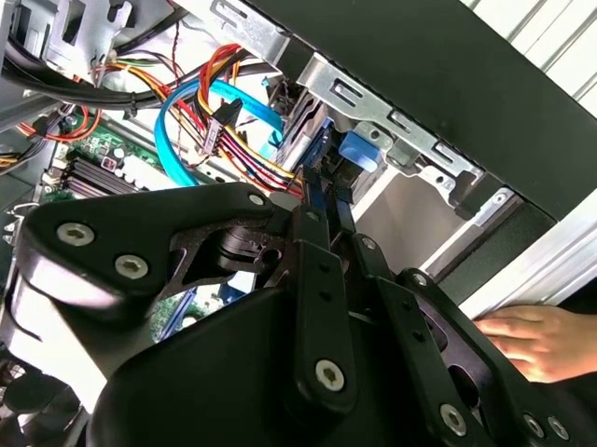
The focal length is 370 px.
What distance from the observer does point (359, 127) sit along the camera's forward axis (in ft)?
0.484

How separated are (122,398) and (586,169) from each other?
6.58 inches

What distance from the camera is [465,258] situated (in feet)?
0.536

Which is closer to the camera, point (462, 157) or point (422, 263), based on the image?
point (462, 157)

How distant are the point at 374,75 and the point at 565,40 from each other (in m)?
0.246

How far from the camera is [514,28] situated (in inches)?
10.66

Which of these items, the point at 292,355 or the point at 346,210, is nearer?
the point at 292,355

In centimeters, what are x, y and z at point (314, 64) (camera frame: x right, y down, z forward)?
(0.6, -5.4, 12.7)

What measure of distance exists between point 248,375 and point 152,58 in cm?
27.3

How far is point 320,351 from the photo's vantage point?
0.222 ft

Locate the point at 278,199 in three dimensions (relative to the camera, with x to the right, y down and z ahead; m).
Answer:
(-0.006, -0.008, 0.129)

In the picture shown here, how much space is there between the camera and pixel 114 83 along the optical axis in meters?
0.285

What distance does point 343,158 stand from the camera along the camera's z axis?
16.0 cm

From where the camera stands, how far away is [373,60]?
0.122m

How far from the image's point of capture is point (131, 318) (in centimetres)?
6.9

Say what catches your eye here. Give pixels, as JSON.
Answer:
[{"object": "light blue flat cable", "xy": [161, 137]}]

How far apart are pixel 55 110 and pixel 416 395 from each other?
1.006 feet

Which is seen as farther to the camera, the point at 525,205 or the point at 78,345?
the point at 525,205
